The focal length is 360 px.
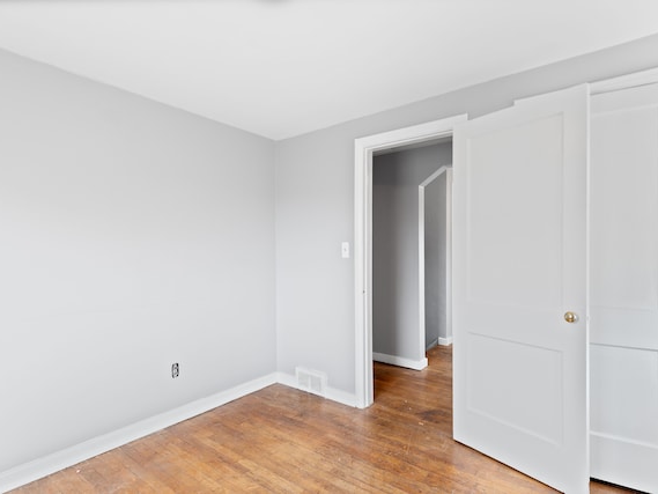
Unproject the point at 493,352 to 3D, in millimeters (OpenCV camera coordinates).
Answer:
(997, 638, 2151)

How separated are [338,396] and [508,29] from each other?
280 cm

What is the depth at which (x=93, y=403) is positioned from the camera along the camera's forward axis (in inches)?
92.0

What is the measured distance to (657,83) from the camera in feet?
5.67

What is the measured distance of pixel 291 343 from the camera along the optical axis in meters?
3.42

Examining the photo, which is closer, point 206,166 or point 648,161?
point 648,161

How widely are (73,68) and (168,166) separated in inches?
30.1

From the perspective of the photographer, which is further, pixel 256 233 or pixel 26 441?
pixel 256 233

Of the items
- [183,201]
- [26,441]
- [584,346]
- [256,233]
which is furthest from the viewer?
[256,233]

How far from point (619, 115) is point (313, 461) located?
258 centimetres

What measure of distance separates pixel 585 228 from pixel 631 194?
343 millimetres

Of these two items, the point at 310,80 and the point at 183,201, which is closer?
the point at 310,80

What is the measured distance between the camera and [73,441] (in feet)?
7.39

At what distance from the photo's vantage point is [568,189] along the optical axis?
1802mm

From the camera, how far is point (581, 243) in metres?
1.76

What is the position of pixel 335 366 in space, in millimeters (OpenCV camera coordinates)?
(63, 1022, 3108)

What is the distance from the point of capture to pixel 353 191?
9.83ft

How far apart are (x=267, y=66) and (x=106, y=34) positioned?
2.63ft

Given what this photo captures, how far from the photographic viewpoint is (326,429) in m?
2.58

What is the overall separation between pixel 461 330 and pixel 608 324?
0.78 meters

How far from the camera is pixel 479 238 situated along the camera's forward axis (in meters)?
2.21

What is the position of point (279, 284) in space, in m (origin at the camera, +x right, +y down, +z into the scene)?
(-0.48, 0.36, 3.54)

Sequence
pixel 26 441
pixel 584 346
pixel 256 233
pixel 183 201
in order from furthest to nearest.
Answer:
1. pixel 256 233
2. pixel 183 201
3. pixel 26 441
4. pixel 584 346
